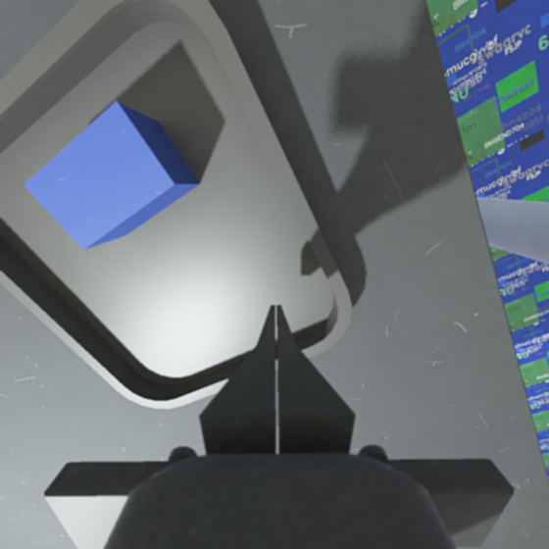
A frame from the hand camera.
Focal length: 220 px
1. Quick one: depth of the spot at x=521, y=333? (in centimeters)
The spot at x=521, y=333 sits about 96 cm away.
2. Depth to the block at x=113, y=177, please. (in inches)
4 in or so.
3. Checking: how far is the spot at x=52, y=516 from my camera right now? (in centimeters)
The depth is 29 cm.
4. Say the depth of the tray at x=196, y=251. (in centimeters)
14 cm.
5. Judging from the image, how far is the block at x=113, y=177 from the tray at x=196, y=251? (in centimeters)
The distance is about 5 cm.
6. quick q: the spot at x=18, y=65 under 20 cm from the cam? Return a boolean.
True
